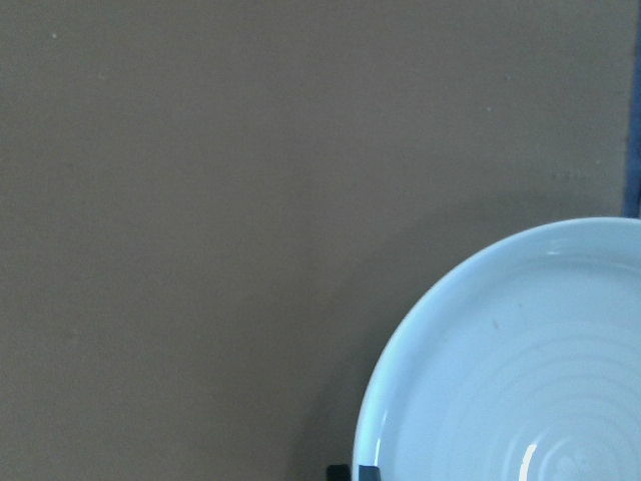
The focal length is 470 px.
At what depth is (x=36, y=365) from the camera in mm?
154

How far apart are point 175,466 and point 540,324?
133 mm

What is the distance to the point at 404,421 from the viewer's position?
0.154 metres

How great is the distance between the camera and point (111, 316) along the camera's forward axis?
157mm

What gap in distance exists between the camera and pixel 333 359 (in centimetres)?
16.4

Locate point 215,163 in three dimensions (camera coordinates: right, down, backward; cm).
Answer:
(-3.7, -2.8, -16.2)

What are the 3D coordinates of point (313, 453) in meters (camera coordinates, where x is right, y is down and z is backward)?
(-0.002, 0.073, -0.162)

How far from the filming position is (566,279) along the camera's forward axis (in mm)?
160

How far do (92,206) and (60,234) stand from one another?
0.046ft

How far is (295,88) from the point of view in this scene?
6.52 inches

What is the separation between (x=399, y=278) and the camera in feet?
0.548

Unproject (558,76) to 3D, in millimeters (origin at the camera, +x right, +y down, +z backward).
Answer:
(89, -63, -175)

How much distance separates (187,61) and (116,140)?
0.121ft

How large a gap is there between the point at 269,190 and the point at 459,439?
4.16 inches

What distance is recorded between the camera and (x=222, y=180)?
162 millimetres

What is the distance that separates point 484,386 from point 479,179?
0.073 metres

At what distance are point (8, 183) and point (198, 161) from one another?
0.063m

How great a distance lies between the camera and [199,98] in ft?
0.532
